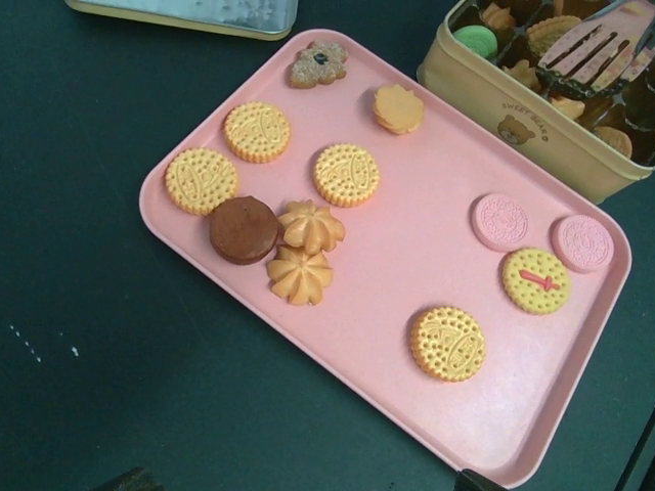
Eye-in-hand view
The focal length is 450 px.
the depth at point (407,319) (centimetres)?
Looking through the camera, point (407,319) is about 29.8cm away.
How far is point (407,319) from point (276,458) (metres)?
The distance from point (407,319) to point (276,458) is 0.119m.
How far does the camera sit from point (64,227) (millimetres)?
The camera is separated from point (64,227) by 281mm.
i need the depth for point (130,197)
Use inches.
The depth of point (130,197) is 11.6in.
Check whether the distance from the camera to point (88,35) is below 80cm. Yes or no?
Yes
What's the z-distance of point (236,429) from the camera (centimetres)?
The camera sees point (236,429) at a depth of 25.9cm.
